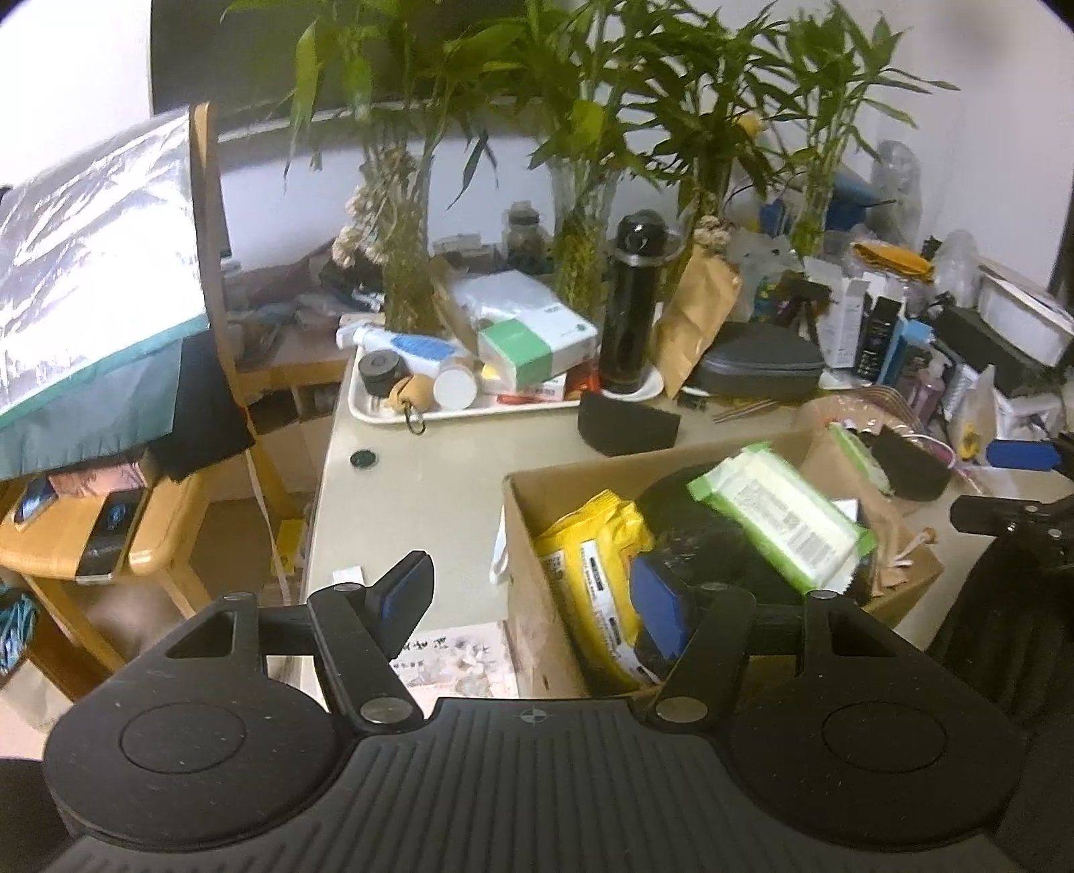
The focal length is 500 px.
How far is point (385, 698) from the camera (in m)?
0.061
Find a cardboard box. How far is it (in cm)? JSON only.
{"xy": [521, 538], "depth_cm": 28.0}
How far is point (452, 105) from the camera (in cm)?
54.8
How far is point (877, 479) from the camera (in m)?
0.513
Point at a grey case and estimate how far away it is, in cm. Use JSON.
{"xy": [759, 360], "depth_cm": 62.9}
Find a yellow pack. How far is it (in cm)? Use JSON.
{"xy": [591, 558], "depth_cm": 27.8}
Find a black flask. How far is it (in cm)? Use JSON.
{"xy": [631, 303], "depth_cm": 60.7}
